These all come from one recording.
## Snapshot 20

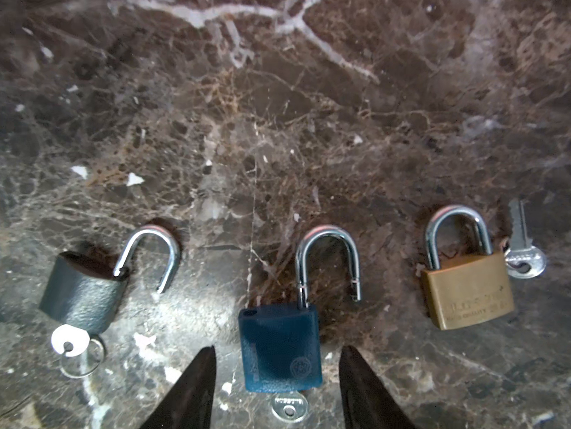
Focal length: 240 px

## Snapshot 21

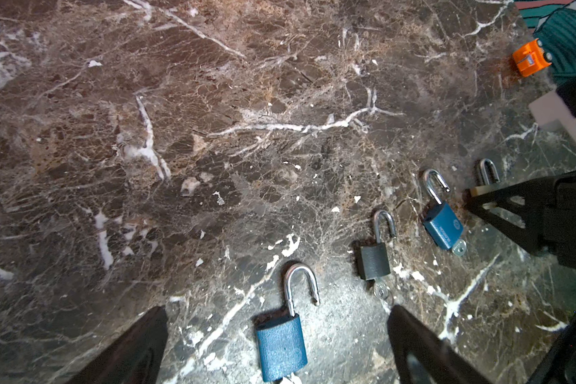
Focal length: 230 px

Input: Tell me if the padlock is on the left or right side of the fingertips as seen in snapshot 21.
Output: Right.
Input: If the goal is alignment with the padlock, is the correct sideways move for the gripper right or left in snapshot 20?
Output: Right.
